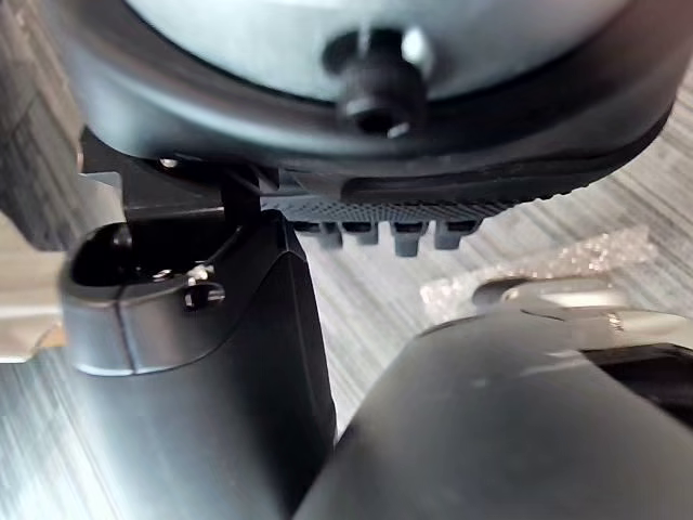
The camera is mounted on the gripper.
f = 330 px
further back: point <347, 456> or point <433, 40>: point <347, 456>
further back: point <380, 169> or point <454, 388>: point <454, 388>
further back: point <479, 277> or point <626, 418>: point <479, 277>
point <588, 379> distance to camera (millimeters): 74
